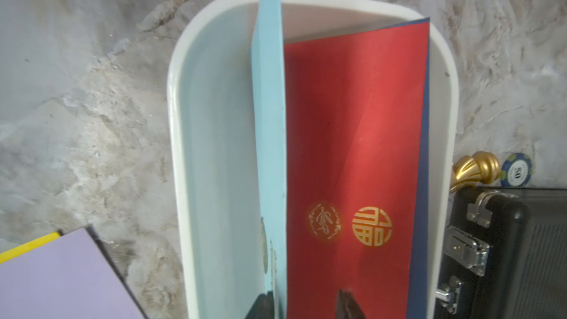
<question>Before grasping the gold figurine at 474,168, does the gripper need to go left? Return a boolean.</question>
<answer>false</answer>
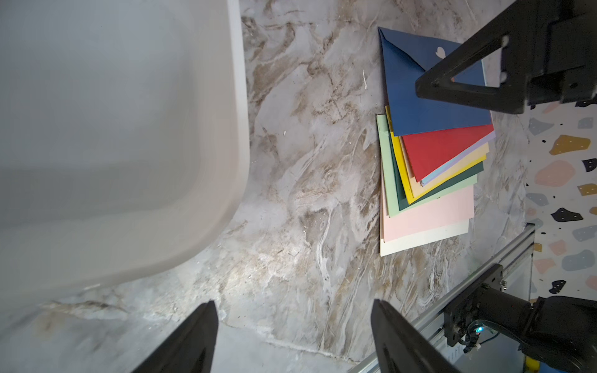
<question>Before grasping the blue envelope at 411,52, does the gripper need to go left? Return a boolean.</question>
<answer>false</answer>
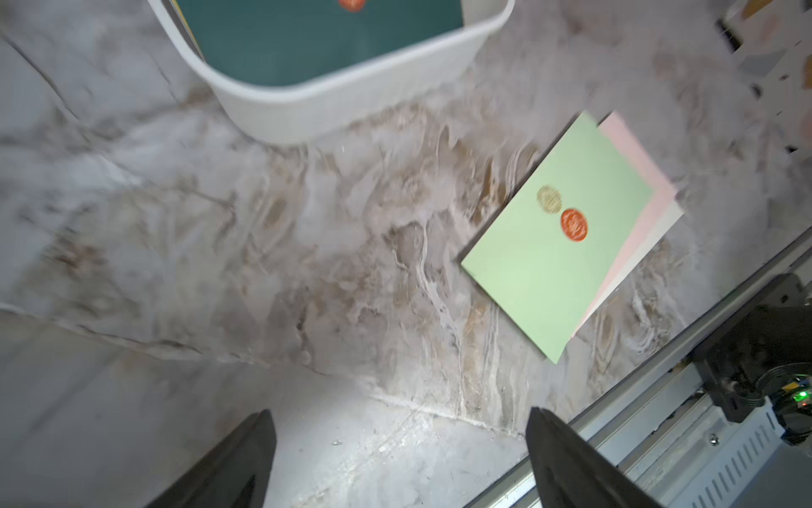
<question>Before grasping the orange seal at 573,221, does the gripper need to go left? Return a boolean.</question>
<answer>false</answer>
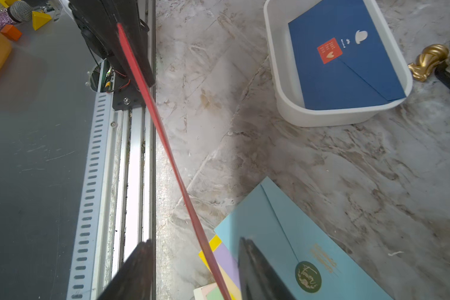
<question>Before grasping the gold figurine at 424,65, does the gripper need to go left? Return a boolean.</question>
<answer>false</answer>
